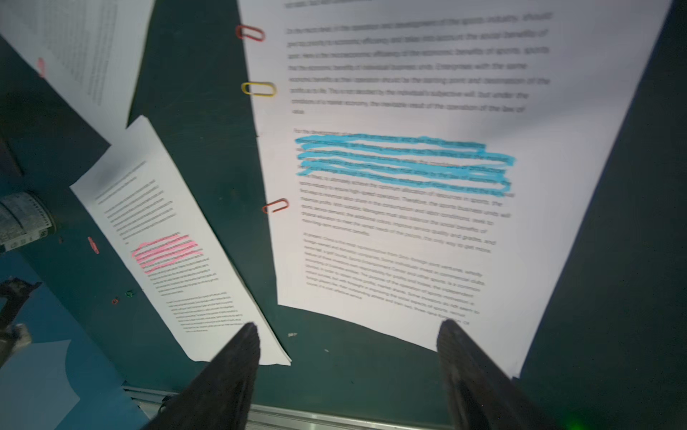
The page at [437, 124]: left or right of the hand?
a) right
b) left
a
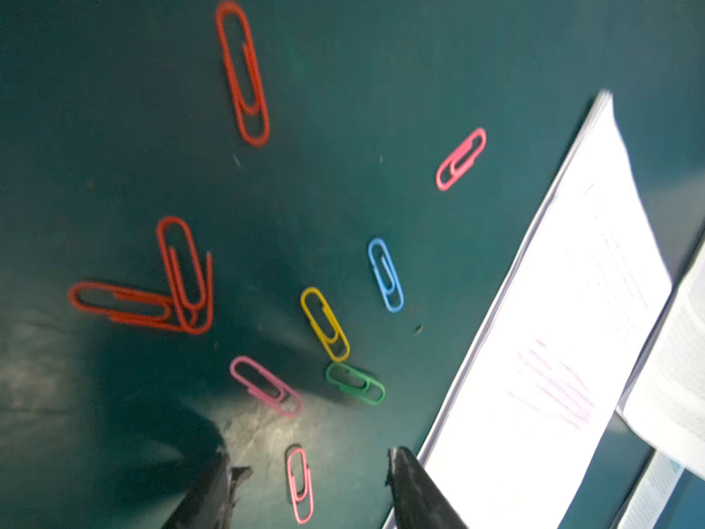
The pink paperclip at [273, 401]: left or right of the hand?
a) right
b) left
b
